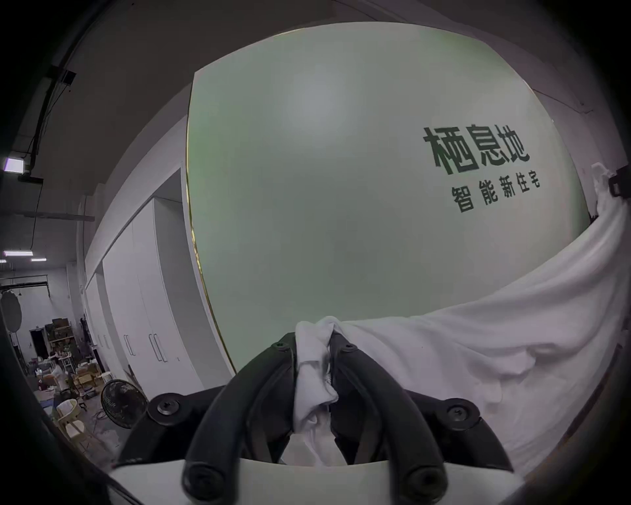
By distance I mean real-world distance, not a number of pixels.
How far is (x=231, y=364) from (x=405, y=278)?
0.312m

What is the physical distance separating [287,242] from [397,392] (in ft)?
0.740

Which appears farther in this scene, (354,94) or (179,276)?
(179,276)

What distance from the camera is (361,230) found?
24.4cm

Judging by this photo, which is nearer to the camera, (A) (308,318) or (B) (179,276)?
(A) (308,318)

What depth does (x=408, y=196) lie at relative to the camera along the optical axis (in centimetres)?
23.5

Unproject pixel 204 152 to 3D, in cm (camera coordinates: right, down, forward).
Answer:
(-21.0, -19.2, 28.1)

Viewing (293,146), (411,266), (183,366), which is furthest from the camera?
(183,366)

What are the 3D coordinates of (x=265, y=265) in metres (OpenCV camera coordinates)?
(-0.071, 0.017, 0.260)

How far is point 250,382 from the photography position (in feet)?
0.198

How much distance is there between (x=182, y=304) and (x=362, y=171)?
1.472 metres

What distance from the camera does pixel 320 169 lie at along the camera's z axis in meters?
0.253

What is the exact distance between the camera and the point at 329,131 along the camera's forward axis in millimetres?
253

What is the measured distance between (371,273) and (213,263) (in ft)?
0.786

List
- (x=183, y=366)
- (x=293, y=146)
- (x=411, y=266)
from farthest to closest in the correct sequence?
(x=183, y=366)
(x=293, y=146)
(x=411, y=266)

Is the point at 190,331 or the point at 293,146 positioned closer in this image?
the point at 293,146

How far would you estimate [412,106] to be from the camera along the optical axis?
23.4 cm

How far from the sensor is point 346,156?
0.249 meters

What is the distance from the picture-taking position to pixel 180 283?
1179 millimetres

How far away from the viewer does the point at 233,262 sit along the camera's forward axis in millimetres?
267

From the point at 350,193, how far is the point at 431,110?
239 mm

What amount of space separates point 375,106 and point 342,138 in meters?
0.095

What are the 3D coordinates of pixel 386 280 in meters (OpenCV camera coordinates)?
(0.096, 0.037, 0.237)
